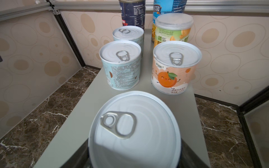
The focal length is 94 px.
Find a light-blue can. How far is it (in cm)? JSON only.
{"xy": [122, 68], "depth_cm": 15.3}
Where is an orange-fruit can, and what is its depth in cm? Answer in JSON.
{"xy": [173, 72], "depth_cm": 14.2}
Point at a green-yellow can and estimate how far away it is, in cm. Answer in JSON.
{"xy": [173, 29], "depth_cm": 17.4}
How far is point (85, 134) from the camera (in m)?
0.136
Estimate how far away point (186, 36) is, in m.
0.192
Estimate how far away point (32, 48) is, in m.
0.556
